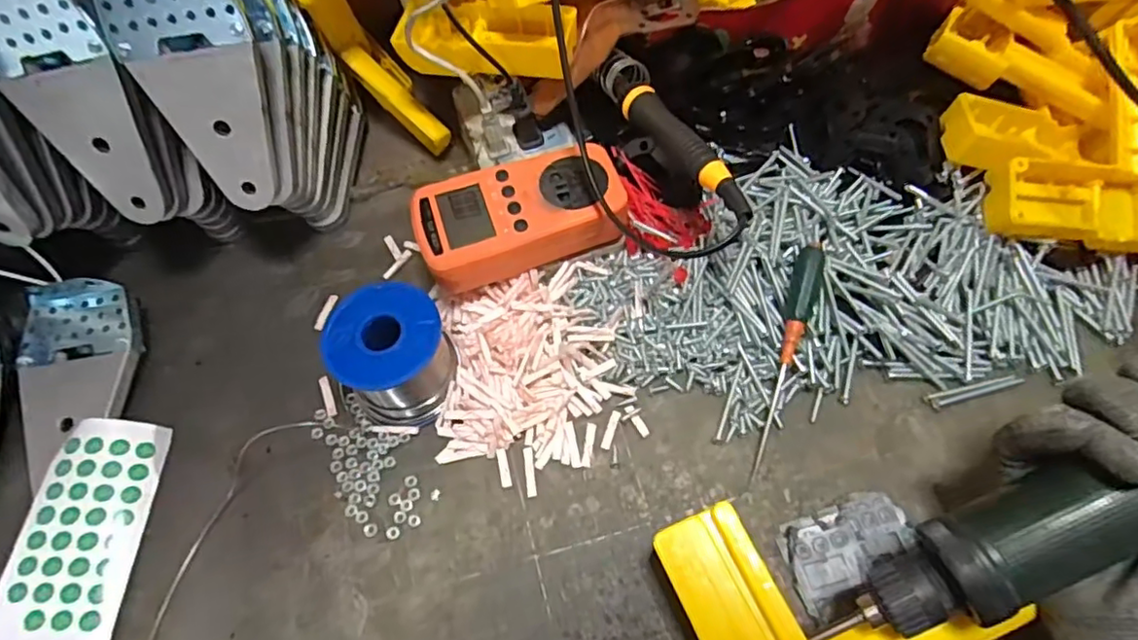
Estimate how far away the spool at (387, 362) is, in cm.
35.3
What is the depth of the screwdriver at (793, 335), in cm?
36.0
